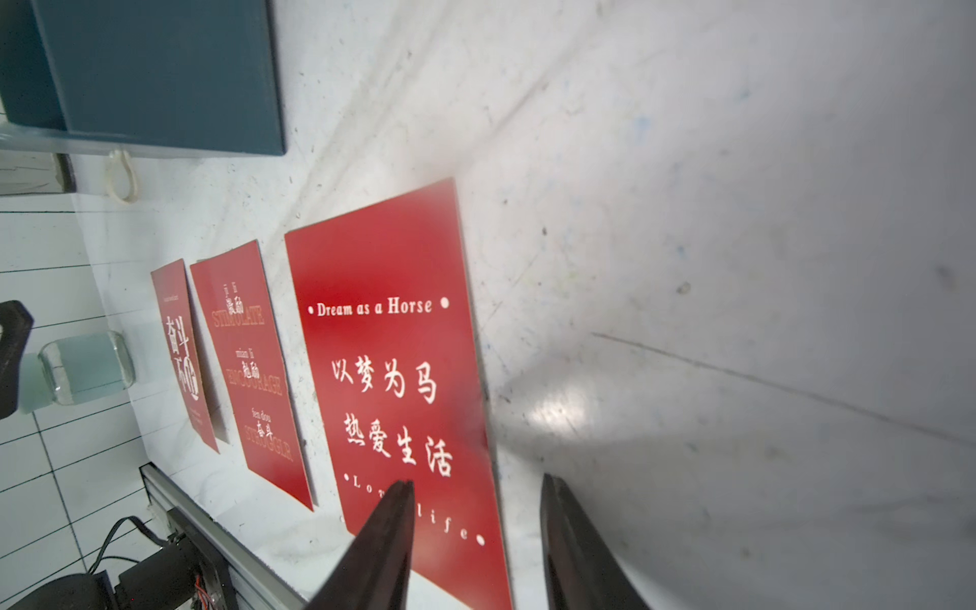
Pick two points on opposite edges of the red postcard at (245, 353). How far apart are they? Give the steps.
Physical span ≈ 13.7 cm
Endpoints: (223, 253), (276, 485)
Apparent span = √((276 - 223)² + (485 - 253)²) = 238 px
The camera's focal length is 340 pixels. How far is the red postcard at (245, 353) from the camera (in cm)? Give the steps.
Distance from the camera = focal length · physical span / apparent span = 340 · 13.7 / 238 = 19.6 cm
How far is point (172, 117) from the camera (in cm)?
10.8
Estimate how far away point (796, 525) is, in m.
0.06
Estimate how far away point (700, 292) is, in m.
0.07
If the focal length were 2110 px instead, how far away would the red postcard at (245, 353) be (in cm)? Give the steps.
Distance from the camera = focal length · physical span / apparent span = 2110 · 13.7 / 238 = 121.5 cm
